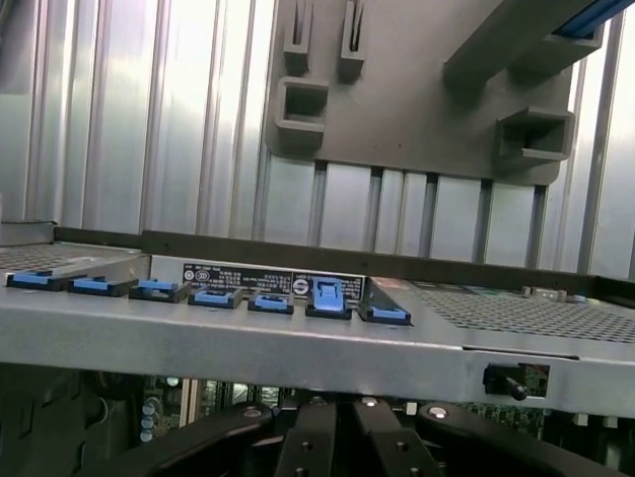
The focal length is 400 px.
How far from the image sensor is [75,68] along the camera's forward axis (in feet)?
0.892

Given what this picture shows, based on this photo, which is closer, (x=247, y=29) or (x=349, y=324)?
(x=349, y=324)

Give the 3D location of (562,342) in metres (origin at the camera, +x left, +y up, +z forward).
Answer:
(-0.083, -0.035, 0.134)

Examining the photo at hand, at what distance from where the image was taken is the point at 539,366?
0.385 ft

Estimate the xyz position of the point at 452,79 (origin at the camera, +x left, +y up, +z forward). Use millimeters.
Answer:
(-93, 109, 274)

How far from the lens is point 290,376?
114mm

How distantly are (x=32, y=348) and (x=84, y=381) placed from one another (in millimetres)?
108

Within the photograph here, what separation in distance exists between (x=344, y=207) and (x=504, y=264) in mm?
124

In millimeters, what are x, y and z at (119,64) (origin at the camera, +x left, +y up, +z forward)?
(136, 119, 273)

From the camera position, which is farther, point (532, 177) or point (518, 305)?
point (532, 177)

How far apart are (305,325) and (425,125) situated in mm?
203

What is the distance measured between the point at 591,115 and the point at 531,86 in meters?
0.053

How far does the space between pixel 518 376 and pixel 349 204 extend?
0.182 meters

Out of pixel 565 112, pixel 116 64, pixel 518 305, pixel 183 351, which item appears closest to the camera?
pixel 183 351

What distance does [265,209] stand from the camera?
0.280m

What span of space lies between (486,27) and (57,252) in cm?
26.2

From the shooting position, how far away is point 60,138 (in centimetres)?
27.3

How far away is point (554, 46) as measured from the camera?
243 mm

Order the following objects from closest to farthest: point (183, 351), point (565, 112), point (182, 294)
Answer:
point (183, 351), point (182, 294), point (565, 112)

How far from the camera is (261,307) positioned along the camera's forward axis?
0.443 ft

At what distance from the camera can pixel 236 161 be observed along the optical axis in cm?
27.9

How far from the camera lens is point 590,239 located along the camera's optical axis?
29.1cm

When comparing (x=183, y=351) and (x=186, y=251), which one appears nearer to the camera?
(x=183, y=351)
